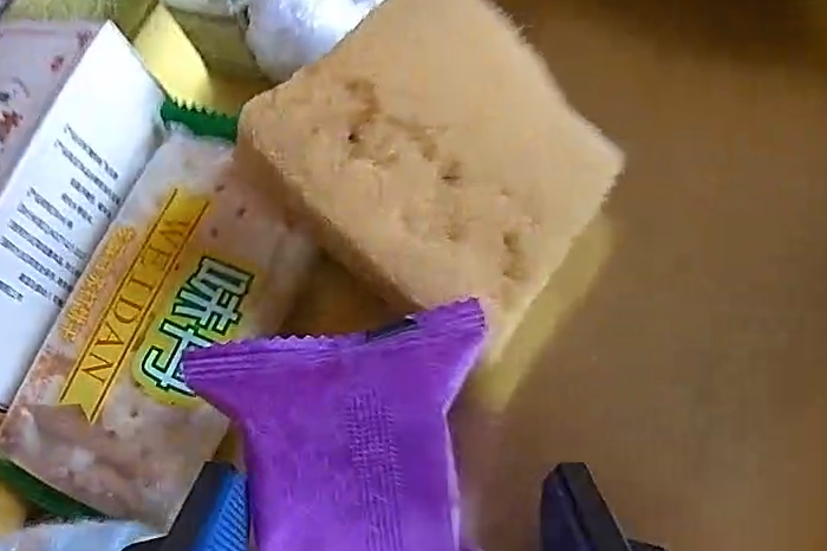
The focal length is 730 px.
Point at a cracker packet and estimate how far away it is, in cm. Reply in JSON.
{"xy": [138, 360], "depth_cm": 15.4}
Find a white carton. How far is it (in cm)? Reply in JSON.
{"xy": [20, 218], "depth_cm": 15.4}
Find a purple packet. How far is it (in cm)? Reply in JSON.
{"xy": [363, 466], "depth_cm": 12.4}
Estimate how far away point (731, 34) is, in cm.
18.3
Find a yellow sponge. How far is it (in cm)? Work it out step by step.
Pixel: (434, 159)
Endpoints: (331, 50), (551, 278)
Apparent size = √((551 − 331)² + (278 − 50)²) = 317 px
Actual size ≈ 6.6 cm
Depth = focal length × actual size / apparent size = 730 × 6.6 / 317 = 15.2 cm
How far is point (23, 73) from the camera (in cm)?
16.6
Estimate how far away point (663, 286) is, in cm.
16.2
